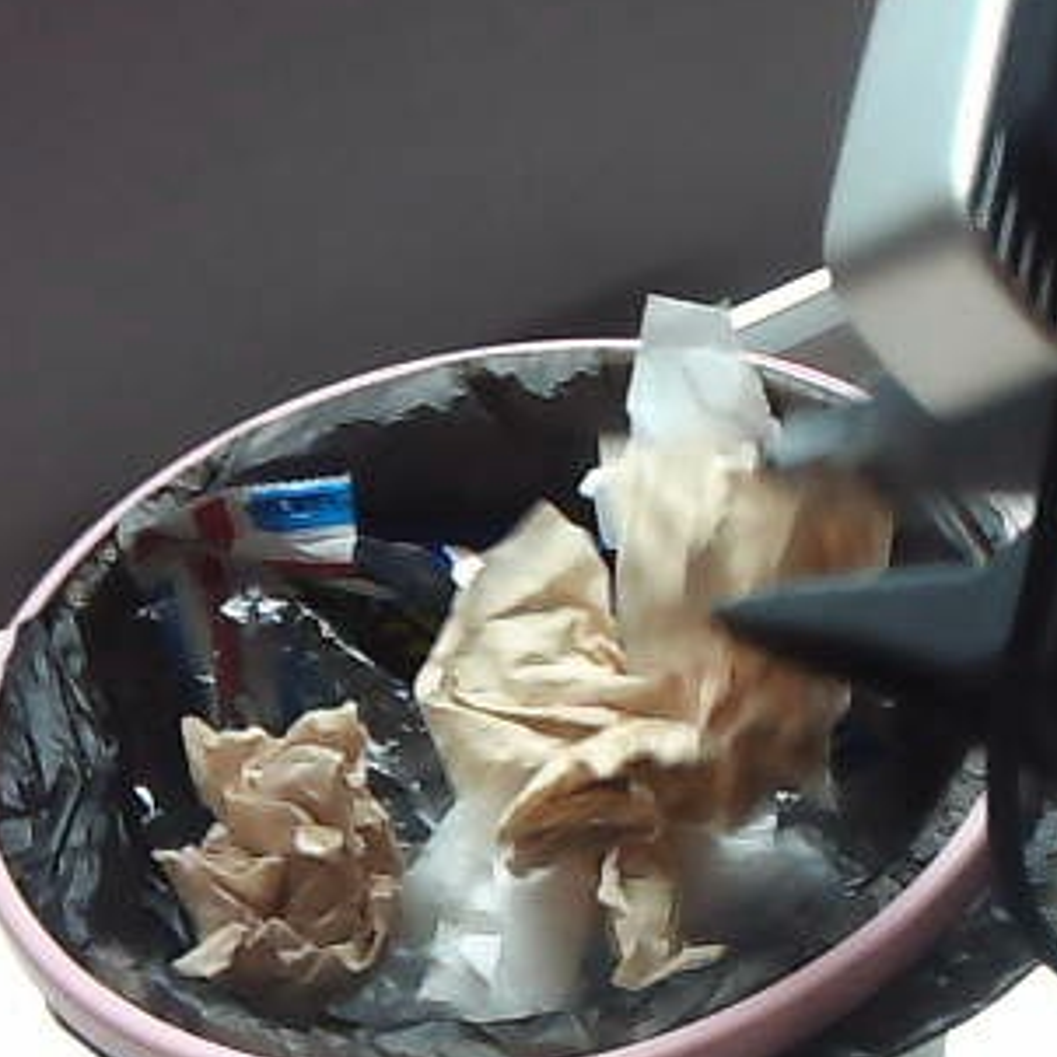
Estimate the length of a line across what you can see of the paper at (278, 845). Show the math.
Physical span: about 5.3 cm
Opposite edges: (268, 733), (291, 991)
Span in the image = sqrt((291 - 268)^2 + (991 - 733)^2) = 259 px
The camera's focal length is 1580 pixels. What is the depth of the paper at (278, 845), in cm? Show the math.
Depth = focal length * physical span / span in the image = 1580 * 5.3 / 259 = 32.3 cm
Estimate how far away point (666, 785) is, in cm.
32.6
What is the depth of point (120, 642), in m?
0.40
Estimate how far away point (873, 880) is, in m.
0.32
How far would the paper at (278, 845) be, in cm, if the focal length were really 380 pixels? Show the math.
Depth = focal length * physical span / span in the image = 380 * 5.3 / 259 = 7.8 cm
